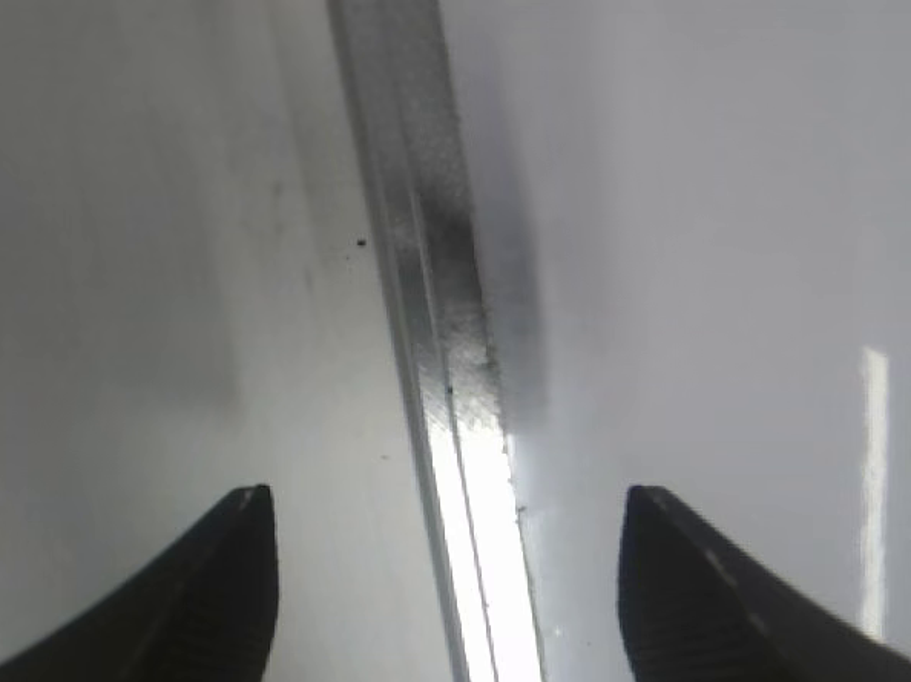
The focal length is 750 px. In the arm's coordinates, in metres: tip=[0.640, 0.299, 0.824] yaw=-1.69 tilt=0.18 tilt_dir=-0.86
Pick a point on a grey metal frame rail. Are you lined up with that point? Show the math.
Grey metal frame rail: pixel (428, 353)
Spot straight below the gripper: (403, 429)
Gap right in the picture ≈ 0.005 m
Gap up in the picture ≈ 0.019 m
Picture right, in the arm's axes = (cos(yaw), sin(yaw)) = (cos(-1.69), sin(-1.69)) = (-0.119, -0.993)
Picture up, in the arm's axes = (-sin(yaw), cos(yaw)) = (0.993, -0.119)
Move = gap right · picture right + gap up · picture up = 0.005 · (-0.119, -0.993) + 0.019 · (0.993, -0.119) = (0.018, -0.007) m
Target = tip + move = (0.640, 0.299) + (0.018, -0.007) = (0.658, 0.292) m
Distance to move = √(0.018² + (-0.007)²) = 0.019 m
Lined up (within 0.02 m)? 0.019 < 0.02, so yes
